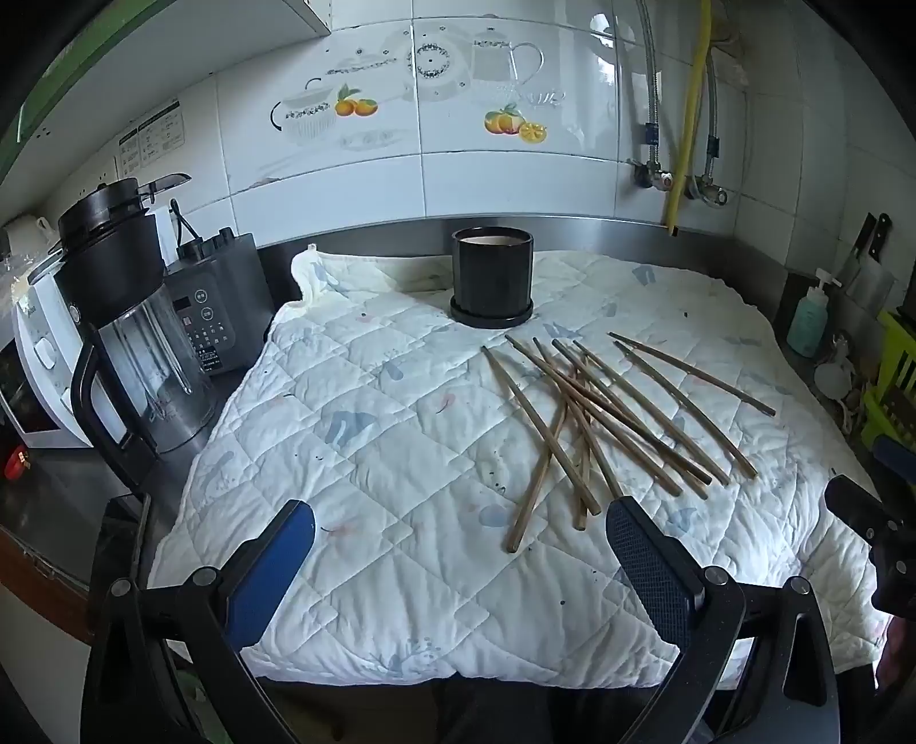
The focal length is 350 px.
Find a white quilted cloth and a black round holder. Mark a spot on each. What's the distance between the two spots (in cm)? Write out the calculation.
White quilted cloth: pixel (367, 435), depth ~ 30.0 cm
Black round holder: pixel (493, 278), depth ~ 40.6 cm
Offset in the image plane ~ 21.5 cm
Depth offset = 40.6 - 30.0 = 10.6 cm
Total distance = sqrt(offset in the image plane**2 + depth offset**2) = sqrt(21.5**2 + 10.6**2) = 24.0 cm
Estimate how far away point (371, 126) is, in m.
0.40
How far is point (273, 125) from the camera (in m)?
0.37
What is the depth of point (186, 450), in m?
0.31
